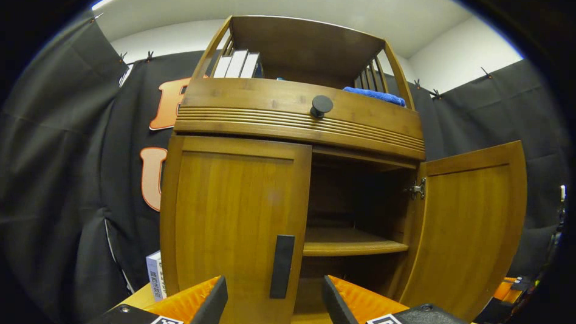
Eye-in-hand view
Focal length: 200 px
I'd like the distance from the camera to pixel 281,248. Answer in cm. ~28.9 centimeters
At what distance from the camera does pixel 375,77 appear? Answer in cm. ~66.3 centimeters
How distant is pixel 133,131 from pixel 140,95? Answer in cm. ~23.7 centimeters
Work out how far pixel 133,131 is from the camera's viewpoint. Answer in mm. ~732 millimeters
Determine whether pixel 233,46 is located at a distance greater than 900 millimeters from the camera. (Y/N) N
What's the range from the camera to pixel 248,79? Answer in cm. ~38.8 centimeters
